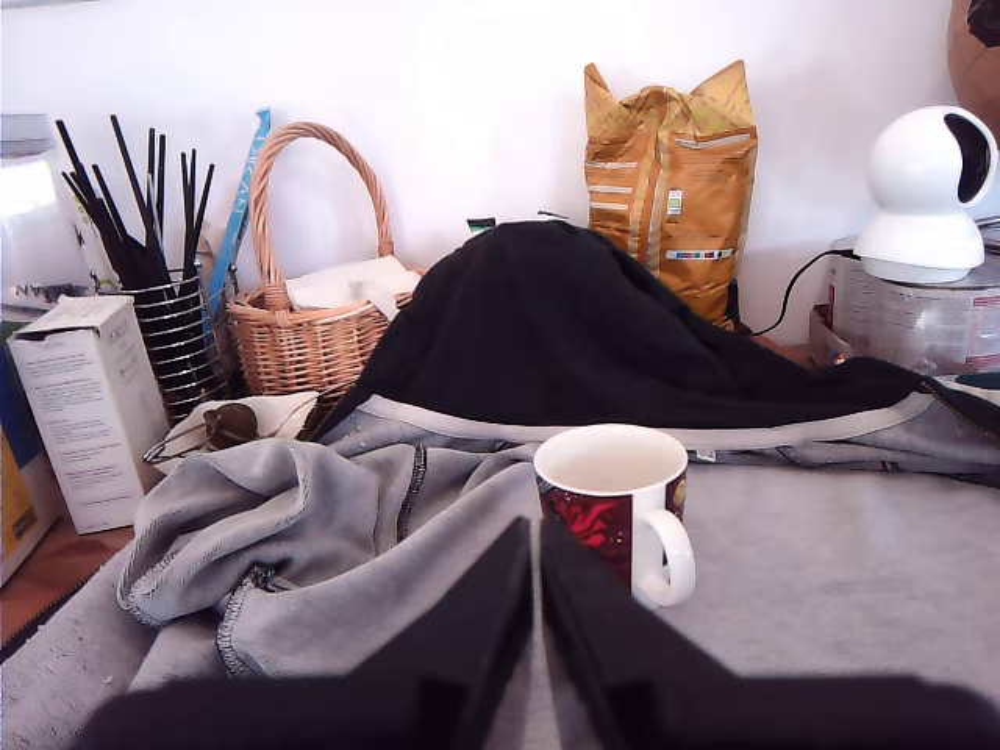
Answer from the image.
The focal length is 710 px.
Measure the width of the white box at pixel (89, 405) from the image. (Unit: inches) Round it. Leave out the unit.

4

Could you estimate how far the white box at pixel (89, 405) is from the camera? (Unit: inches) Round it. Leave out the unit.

19

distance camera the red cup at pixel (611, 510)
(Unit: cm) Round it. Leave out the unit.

36

